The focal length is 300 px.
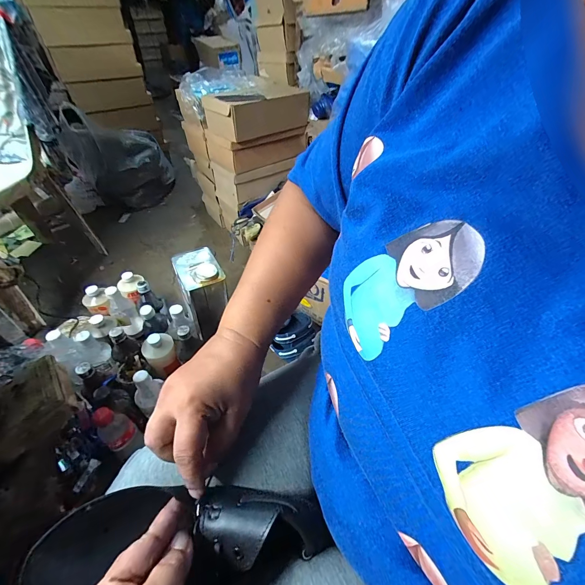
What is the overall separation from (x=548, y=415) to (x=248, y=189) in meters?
1.07

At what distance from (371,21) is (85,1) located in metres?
1.20

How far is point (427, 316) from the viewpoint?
147 millimetres

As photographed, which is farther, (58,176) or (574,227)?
(58,176)

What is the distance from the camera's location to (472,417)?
125 mm

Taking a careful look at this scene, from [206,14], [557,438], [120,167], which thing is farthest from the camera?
[206,14]

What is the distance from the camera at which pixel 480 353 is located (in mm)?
134

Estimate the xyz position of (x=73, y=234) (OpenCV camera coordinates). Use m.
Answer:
(-0.886, -0.234, 1.215)

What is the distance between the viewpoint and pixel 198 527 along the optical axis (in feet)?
0.76

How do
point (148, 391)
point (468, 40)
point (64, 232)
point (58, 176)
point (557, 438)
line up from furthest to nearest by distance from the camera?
1. point (64, 232)
2. point (58, 176)
3. point (148, 391)
4. point (468, 40)
5. point (557, 438)

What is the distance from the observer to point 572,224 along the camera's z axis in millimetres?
125

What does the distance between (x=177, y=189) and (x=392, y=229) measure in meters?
1.57

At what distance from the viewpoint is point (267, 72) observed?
1.06m

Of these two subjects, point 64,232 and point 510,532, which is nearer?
point 510,532

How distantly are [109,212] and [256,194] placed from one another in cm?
73.4

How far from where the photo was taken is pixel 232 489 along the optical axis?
261 millimetres

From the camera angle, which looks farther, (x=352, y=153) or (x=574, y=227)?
(x=352, y=153)

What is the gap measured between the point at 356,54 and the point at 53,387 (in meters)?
0.82

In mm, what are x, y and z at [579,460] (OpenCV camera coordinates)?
(94, 55, 99)

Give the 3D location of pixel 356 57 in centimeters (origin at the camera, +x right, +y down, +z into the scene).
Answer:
(13.6, -50.1, 64.1)

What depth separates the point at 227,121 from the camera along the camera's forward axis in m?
0.88

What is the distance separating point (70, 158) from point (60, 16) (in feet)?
1.69

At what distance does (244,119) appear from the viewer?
893mm
